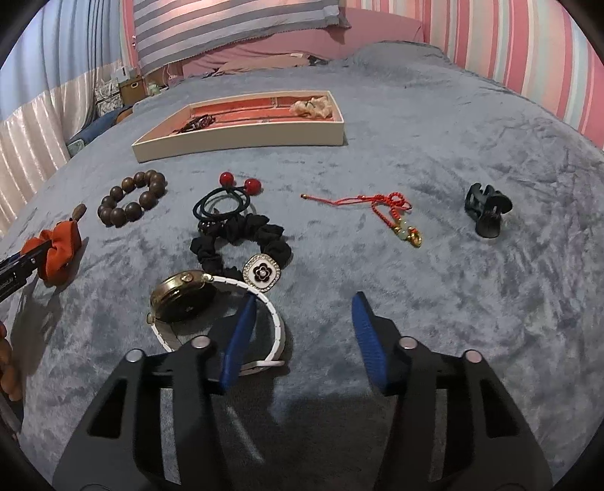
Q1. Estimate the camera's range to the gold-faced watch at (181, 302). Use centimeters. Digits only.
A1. 11.4

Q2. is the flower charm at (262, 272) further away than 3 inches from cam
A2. yes

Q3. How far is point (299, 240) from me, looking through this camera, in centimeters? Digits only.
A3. 17.3

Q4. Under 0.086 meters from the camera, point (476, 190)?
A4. no

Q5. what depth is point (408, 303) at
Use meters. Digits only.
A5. 0.135

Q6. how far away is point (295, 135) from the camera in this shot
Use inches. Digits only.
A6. 11.2

